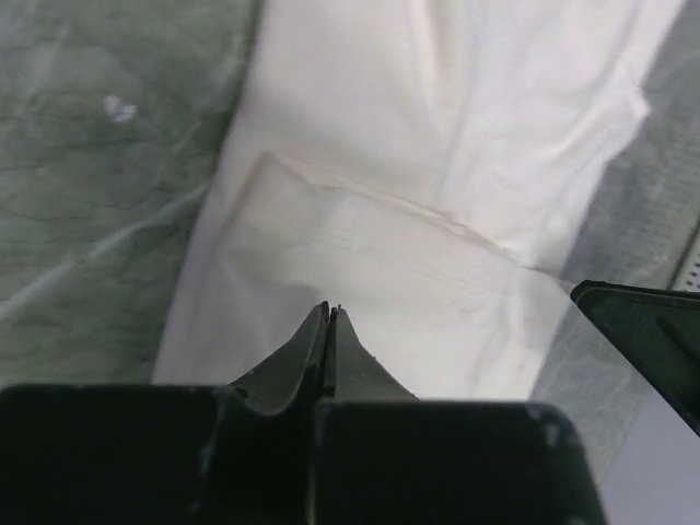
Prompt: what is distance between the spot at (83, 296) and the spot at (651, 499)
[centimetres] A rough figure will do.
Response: 82 cm.

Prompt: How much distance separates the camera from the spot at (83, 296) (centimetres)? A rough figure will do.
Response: 13 cm.

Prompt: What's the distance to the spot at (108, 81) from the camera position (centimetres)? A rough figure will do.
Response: 11 cm.

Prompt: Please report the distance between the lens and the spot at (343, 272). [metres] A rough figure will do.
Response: 0.18 m.

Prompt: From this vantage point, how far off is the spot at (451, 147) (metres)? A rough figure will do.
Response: 0.19 m.

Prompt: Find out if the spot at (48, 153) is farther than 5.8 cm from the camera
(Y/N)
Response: Y.

